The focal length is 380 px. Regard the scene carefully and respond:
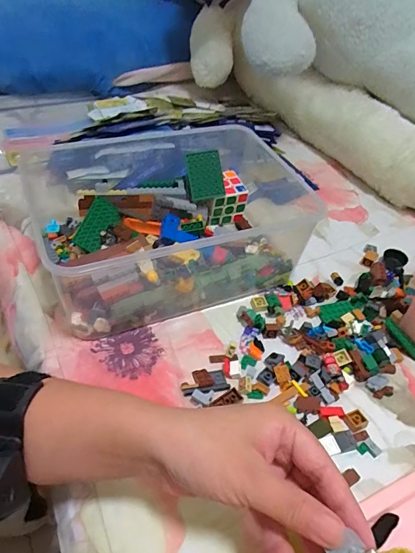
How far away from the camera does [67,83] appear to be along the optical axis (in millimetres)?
860

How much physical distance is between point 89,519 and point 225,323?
0.23m

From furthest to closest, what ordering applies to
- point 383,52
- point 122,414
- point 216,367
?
point 383,52
point 216,367
point 122,414

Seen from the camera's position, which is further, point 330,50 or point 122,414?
point 330,50

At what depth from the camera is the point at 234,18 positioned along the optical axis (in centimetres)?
80.8

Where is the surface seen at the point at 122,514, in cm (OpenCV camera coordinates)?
(-7.0, 19.5, 31.2)

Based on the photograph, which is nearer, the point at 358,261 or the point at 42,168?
the point at 358,261

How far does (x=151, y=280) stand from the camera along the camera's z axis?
42.3 centimetres

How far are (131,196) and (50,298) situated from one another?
0.17 meters

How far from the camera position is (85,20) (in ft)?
2.79

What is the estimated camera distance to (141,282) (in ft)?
1.45

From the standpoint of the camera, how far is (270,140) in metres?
0.70

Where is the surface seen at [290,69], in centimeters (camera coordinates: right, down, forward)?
(13.8, -34.3, 63.5)

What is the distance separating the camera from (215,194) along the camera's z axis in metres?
0.53

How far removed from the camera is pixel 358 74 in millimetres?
672

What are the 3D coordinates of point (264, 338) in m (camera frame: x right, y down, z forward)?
(0.066, 0.072, 0.442)

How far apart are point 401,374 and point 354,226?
10.48 inches

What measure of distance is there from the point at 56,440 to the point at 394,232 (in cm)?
56.1

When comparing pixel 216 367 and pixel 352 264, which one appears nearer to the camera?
pixel 216 367

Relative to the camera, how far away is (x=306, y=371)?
1.341 ft

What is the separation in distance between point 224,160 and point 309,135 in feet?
0.62

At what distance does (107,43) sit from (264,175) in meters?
0.57

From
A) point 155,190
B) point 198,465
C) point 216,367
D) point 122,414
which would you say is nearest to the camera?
point 198,465
